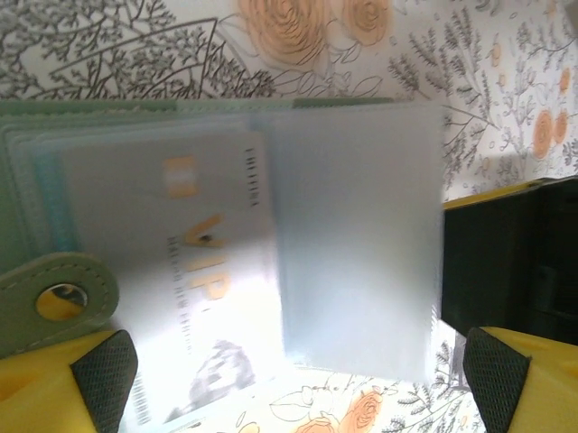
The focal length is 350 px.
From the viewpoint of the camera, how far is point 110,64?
0.093 m

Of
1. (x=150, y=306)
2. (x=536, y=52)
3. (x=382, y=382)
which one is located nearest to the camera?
(x=150, y=306)

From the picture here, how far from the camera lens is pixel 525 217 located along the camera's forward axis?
10.9 cm

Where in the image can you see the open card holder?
[361, 226]

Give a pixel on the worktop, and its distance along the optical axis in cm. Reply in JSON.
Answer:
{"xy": [506, 90], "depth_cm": 23.2}

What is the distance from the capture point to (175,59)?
4.06 inches

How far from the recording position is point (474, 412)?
0.944ft

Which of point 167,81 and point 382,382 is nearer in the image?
point 167,81

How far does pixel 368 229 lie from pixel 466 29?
0.485 ft

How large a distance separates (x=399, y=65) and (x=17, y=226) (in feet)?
0.521

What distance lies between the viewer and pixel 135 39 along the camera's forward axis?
0.314 feet

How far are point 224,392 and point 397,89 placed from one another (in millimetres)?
148

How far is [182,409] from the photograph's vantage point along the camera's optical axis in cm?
11.2

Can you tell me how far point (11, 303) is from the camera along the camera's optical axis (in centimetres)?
7.6

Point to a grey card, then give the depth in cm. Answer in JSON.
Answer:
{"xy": [200, 262], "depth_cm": 10.7}

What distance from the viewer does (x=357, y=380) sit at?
0.597ft

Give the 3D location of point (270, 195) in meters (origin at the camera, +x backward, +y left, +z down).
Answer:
(-0.119, 0.007, -0.007)

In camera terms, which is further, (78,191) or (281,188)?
(281,188)

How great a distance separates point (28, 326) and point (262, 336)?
7.2 centimetres

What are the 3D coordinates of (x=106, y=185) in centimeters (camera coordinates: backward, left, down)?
(-9.0, 4.8, -0.8)
